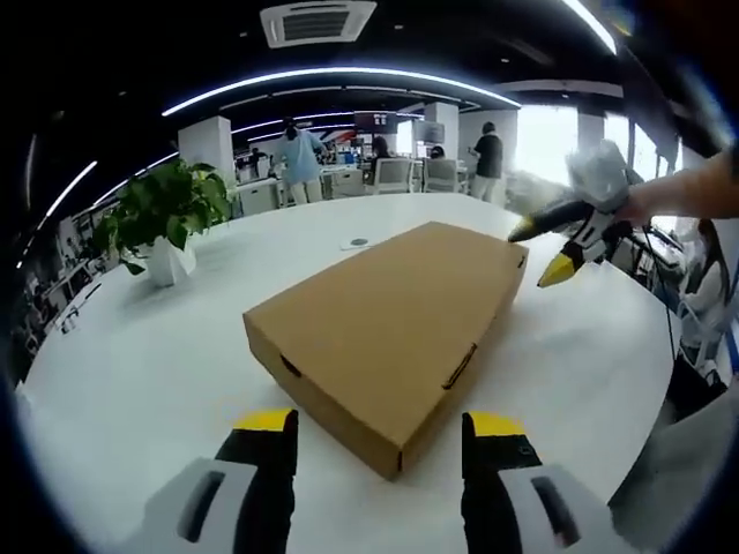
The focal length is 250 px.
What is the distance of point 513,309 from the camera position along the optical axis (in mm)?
317

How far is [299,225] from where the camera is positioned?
0.686 metres

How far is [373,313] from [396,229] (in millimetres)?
489

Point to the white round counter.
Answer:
[139, 369]

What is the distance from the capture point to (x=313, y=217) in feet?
2.474

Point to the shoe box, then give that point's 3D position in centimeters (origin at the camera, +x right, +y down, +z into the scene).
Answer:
[387, 329], at (0.4, 1.7, 15.0)

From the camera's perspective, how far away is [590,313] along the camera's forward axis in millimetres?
301

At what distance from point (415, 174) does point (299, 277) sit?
10.000 ft

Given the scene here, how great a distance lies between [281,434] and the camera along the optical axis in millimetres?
80

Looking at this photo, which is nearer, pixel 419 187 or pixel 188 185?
pixel 188 185

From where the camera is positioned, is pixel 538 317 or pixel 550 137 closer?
pixel 538 317

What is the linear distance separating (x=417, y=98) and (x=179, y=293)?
6.190m

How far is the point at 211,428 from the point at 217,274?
38.6cm

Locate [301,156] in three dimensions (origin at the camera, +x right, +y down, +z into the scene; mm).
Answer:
(-836, -1536, 2151)

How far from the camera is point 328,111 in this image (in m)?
4.674

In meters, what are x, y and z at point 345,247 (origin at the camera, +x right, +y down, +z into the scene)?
(-0.076, -0.117, 0.519)

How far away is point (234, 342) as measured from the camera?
277mm

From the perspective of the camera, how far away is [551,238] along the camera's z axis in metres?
0.607

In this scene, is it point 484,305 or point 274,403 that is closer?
point 484,305
